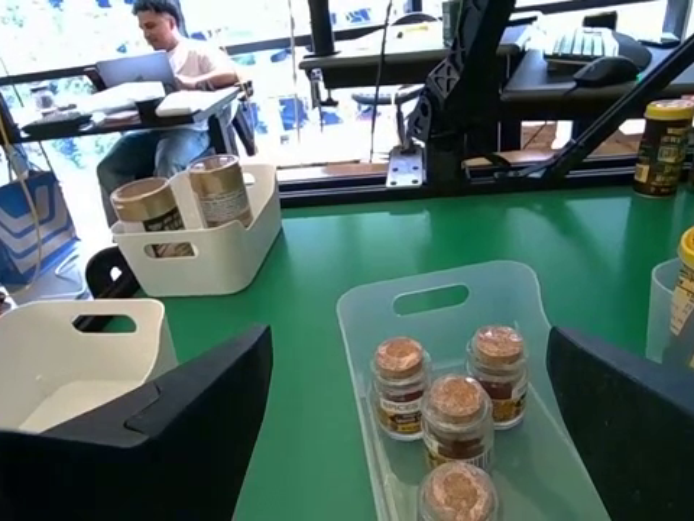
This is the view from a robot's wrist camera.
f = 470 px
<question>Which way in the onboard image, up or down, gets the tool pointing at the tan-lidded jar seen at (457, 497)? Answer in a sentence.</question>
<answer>That's a move down.</answer>
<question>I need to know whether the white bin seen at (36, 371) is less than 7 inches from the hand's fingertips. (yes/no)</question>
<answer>no</answer>
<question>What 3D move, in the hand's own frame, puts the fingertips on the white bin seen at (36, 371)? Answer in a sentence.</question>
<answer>Move 10.6 inches left, 6.0 inches down and 8.9 inches forward.</answer>
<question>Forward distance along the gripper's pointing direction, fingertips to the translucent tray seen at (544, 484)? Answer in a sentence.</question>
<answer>It's 4.7 inches.</answer>
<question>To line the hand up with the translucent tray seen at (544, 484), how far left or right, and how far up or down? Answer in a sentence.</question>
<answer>Shift 4.1 inches right and 6.4 inches down.</answer>
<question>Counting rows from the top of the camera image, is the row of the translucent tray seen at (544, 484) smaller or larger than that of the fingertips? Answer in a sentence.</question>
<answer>The row number is larger for the translucent tray seen at (544, 484).</answer>
